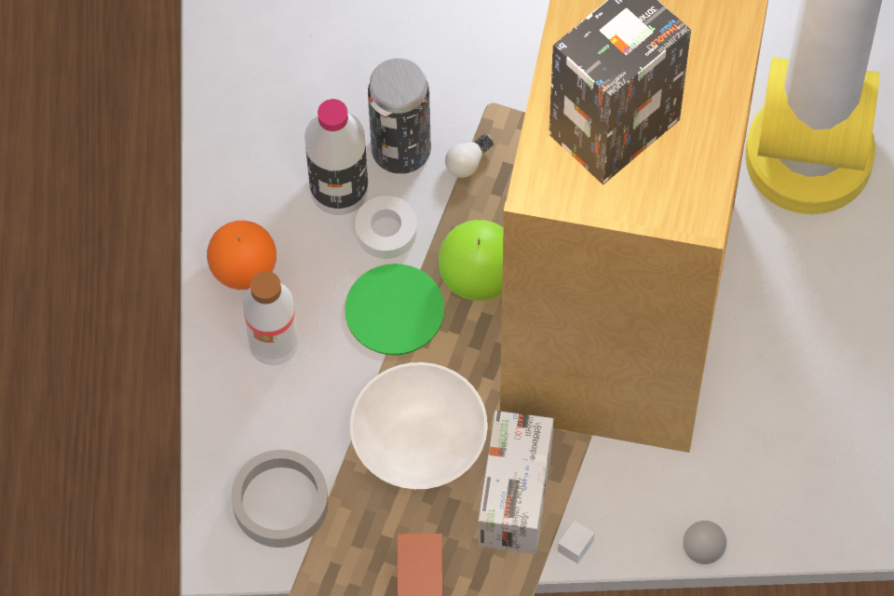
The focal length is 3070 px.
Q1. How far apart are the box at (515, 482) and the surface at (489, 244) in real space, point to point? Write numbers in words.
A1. twenty-six centimetres

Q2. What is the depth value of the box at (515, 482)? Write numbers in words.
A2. two hundred ninety-seven centimetres

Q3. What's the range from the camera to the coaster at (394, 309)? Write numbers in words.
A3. three hundred thirteen centimetres

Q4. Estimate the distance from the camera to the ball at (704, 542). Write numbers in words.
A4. two hundred ninety-eight centimetres

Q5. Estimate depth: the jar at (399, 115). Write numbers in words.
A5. three hundred eight centimetres

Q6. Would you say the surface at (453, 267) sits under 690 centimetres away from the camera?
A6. yes

